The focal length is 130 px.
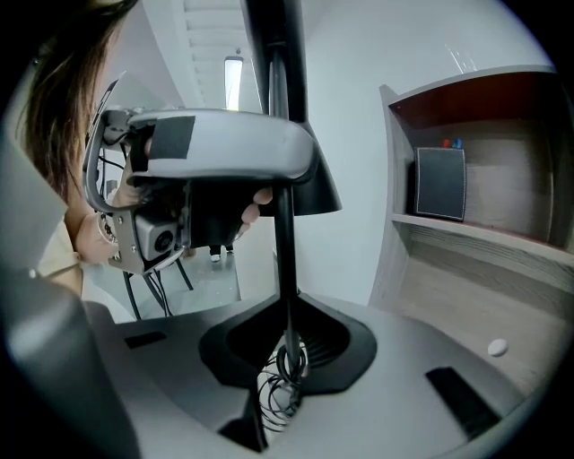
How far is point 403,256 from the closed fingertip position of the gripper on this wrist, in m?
0.303

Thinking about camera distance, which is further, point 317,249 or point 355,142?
point 317,249

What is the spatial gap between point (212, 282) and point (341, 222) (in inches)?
52.00

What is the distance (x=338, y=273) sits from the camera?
592 mm

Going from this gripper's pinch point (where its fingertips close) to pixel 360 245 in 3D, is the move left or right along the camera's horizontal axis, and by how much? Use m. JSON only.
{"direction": "right", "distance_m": 0.263}

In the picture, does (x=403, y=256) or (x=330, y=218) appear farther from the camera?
(x=330, y=218)

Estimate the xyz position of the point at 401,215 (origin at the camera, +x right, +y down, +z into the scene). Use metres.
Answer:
(0.182, -0.023, 0.188)

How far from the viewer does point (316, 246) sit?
2.536 feet

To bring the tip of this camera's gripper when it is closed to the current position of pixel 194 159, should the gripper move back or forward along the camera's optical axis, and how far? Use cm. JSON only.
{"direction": "back", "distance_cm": 6.3}

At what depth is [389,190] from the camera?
7.97 inches

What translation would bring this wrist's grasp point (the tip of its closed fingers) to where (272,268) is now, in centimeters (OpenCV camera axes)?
(-12.7, 22.7, 84.6)

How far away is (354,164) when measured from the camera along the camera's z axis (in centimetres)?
45.3

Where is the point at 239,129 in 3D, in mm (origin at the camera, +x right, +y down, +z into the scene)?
(-20, -40, 45)

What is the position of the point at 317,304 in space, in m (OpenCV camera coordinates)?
(0.018, 0.050, 0.084)

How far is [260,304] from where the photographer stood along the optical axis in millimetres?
85

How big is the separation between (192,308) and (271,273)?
0.702 metres

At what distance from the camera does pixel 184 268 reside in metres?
1.418

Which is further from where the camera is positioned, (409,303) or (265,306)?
(409,303)

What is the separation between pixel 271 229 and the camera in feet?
2.955

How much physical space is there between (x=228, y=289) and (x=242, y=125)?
4.483ft

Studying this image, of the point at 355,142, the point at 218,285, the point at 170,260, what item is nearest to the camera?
the point at 355,142

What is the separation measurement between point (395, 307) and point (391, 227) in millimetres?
266

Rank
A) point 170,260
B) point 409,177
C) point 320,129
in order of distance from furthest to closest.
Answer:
1. point 170,260
2. point 320,129
3. point 409,177

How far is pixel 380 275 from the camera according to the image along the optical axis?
9.11 inches

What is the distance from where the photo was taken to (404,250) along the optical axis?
25.4 cm

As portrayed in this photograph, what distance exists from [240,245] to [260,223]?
0.613 ft

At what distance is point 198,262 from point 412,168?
2.131 m
